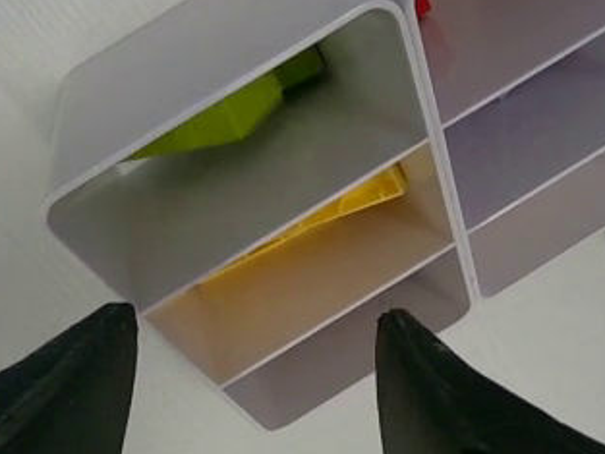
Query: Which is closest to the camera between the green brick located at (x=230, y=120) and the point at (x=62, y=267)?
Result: the green brick located at (x=230, y=120)
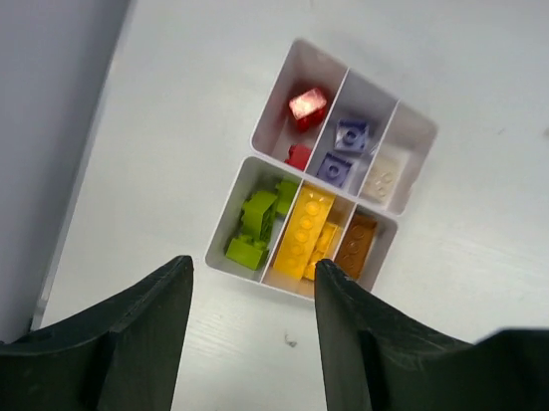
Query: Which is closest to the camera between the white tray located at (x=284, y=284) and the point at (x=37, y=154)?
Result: the white tray located at (x=284, y=284)
